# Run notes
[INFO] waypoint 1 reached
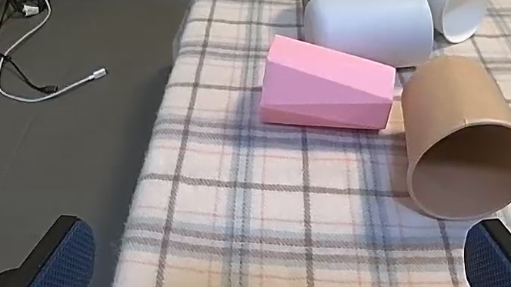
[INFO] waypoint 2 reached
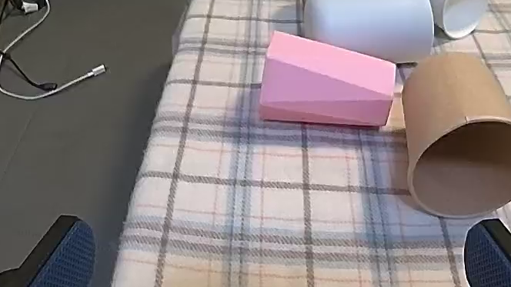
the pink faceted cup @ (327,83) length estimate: 9.6 cm
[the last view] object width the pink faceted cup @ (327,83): 5.8 cm
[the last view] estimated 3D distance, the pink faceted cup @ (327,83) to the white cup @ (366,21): 7.7 cm
